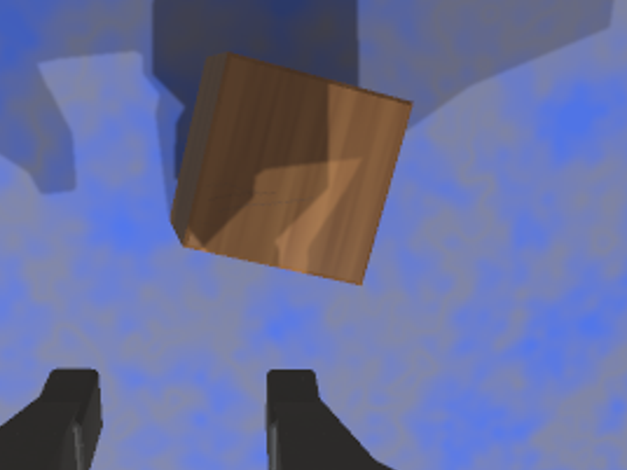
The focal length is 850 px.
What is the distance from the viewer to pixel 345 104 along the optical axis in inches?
6.46

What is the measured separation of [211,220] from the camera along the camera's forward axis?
0.162 metres

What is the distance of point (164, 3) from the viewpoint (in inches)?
7.43

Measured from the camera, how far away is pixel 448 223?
0.699ft

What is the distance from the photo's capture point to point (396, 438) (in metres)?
0.220

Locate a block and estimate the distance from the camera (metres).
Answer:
(286, 167), 0.163 metres

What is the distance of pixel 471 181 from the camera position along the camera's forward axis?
21.3 cm

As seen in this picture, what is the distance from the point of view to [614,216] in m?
0.223
